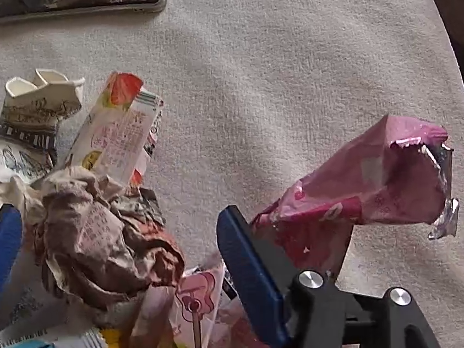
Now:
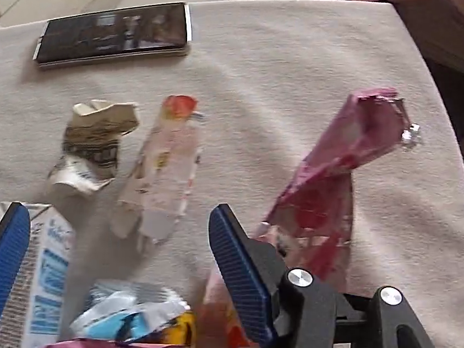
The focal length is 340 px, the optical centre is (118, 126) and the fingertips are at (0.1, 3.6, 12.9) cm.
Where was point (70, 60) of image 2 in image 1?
[27, 16]
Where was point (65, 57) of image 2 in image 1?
[22, 12]
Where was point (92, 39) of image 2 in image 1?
out of view
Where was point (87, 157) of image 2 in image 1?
[23, 142]
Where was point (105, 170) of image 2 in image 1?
[43, 158]
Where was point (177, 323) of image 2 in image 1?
out of view
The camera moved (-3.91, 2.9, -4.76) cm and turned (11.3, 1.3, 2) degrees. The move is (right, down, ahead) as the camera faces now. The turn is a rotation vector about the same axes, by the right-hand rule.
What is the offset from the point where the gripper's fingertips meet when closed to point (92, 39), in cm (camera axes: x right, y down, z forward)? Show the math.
Same point in image 1: out of view, so can't triangulate
Depth ≈ 33.9 cm
Right of the camera ≈ -2.6 cm
Down from the camera ≈ -8.9 cm
From the fingertips = (right, down, depth) - fingertips = (-2.6, -8.9, 33.9) - (0.1, 3.6, 12.9) = (-2.7, -12.5, 21.0) cm
Would closing now pinch that exact spot? no
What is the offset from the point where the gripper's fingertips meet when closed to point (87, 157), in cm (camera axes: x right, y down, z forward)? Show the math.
Same point in image 1: (23, 142)
Lens distortion: small
Corrected for the turn = (23, 142) rotated by (-11.3, -1.3, -2) degrees = (13, 215)
Shift in x = 13 - 87 = -74 px
Pixels from centre = 13 - 118 = -105 px
Depth = (focal length × move right - pixels from centre × move ahead) / shift = (340 × (-3.91) - (-105) × (-4.76)) / (-74) = (-1329.4 - 499.8) / (-74) = -1829.2 / (-74) = 24.7 cm
Right of the camera = (x - centre x) × depth / focal length = (87 - 118) × 24.7 / 340 = -2.3 cm
Down from the camera = (y - centre y) × depth / focal length = (157 - 126) × 24.7 / 340 = 2.3 cm
From the fingertips = (right, down, depth) - fingertips = (-2.3, 2.3, 24.7) - (0.1, 3.6, 12.9) = (-2.4, -1.3, 11.8) cm
Would closing now pinch that exact spot? no
